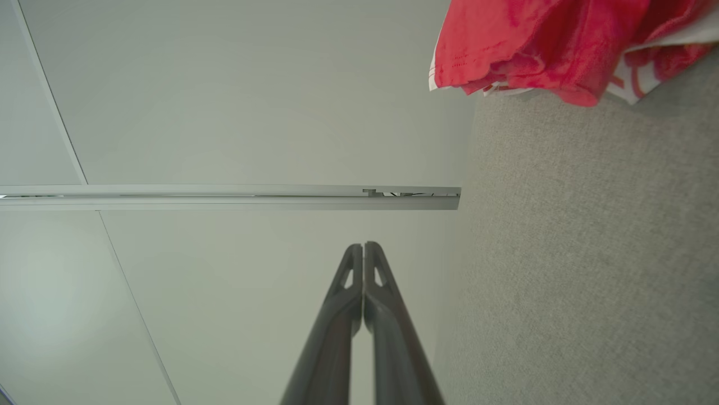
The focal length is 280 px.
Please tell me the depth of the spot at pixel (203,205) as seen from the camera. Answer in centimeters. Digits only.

75.2

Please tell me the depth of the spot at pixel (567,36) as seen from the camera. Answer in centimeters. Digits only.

11.6

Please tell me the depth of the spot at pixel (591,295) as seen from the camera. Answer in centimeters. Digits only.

15.6

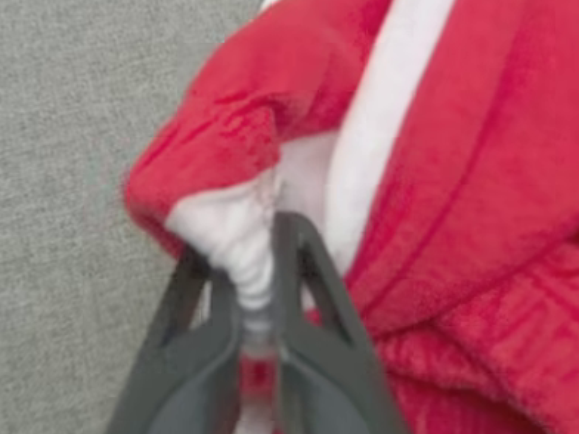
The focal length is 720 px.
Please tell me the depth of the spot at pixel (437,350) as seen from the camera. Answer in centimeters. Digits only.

11.5

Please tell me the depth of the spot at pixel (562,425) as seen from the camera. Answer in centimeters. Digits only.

10.1

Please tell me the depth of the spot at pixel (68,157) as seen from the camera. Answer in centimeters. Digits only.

17.0

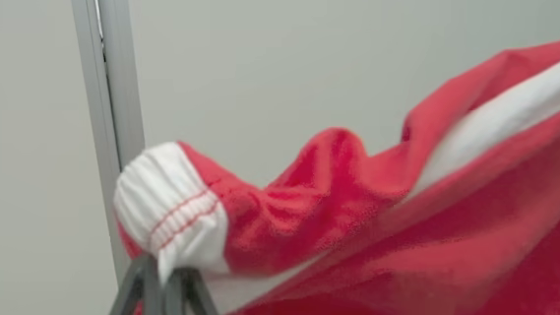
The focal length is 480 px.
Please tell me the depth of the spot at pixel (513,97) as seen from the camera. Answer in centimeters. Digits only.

16.7

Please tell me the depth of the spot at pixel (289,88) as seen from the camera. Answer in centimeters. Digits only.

80.6

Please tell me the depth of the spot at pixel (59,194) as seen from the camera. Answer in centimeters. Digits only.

60.0

